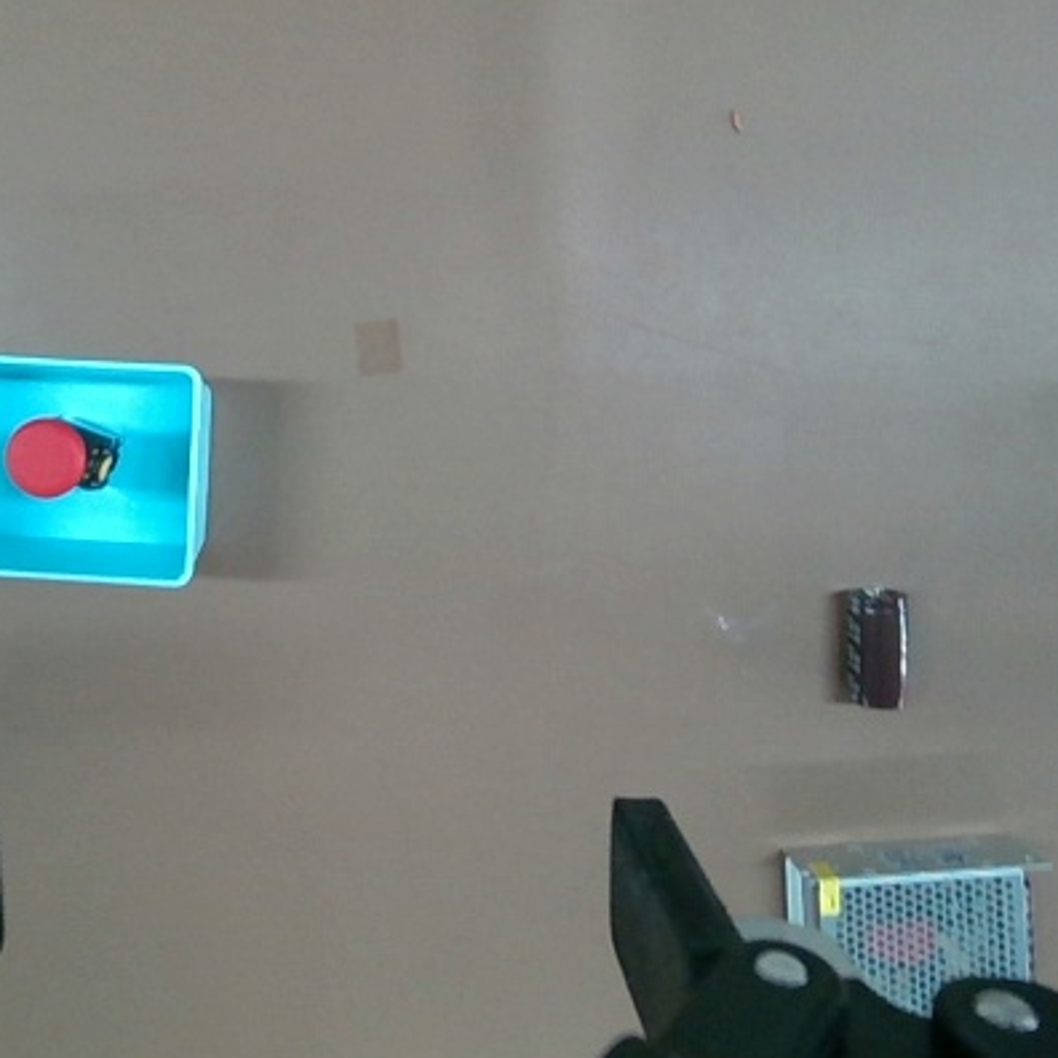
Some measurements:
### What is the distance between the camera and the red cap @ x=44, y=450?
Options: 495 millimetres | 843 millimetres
495 millimetres

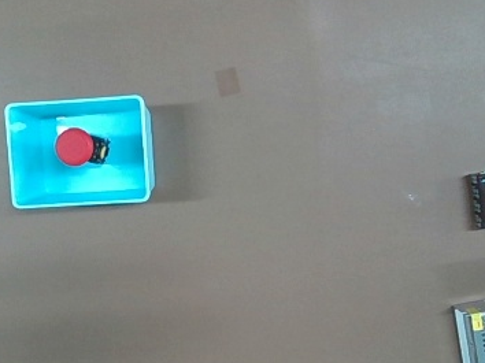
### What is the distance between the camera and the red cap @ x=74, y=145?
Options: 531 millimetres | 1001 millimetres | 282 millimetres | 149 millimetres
531 millimetres

